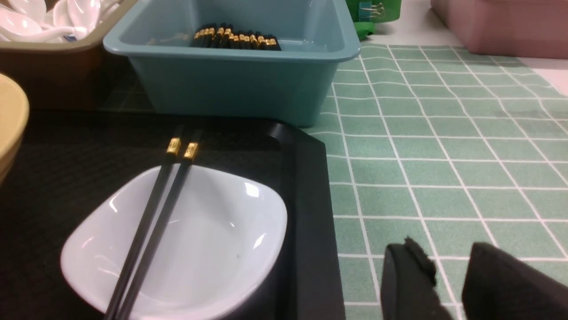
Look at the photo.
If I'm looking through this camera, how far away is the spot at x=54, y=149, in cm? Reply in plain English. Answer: The spot at x=54, y=149 has a depth from the camera of 37.0 cm.
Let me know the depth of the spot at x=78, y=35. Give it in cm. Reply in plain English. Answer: Relative to the camera, the spot at x=78, y=35 sits at a depth of 42.9 cm.
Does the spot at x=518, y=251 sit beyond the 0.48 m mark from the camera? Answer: no
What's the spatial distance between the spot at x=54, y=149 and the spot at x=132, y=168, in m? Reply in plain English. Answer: Going straight from the spot at x=54, y=149 to the spot at x=132, y=168 covers 0.081 m.
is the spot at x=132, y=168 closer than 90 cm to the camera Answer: yes
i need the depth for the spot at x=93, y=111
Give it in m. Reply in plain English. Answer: Measured from the camera, the spot at x=93, y=111 is 0.411 m away.
